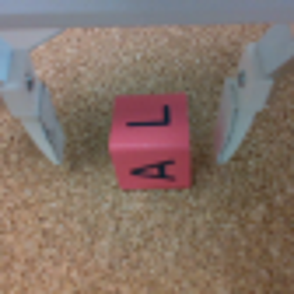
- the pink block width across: 1.4 inches
